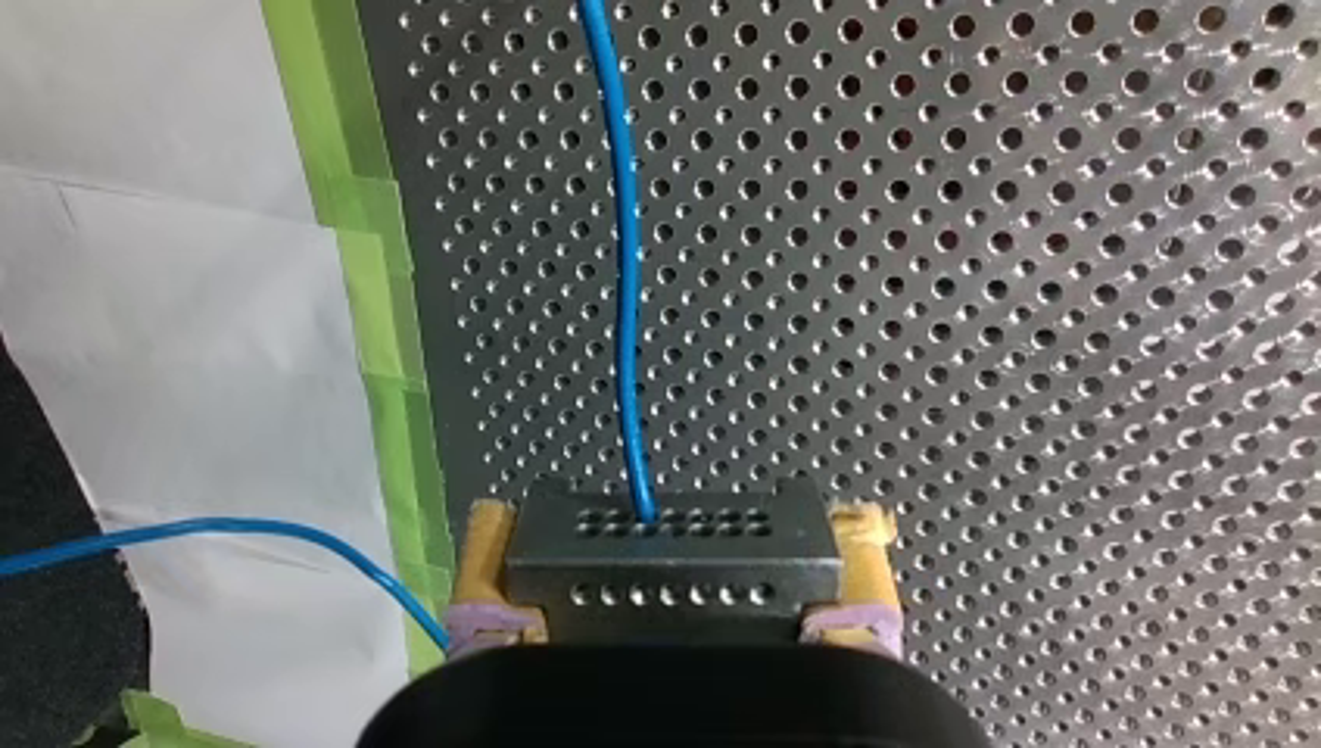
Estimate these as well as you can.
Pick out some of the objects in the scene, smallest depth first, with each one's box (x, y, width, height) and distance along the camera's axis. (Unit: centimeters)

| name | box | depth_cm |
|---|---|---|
| green tape strip | [262, 0, 193, 611] | 43.2 |
| white paper sheet | [0, 0, 312, 221] | 46.9 |
| white paper sheet | [0, 178, 405, 570] | 56.3 |

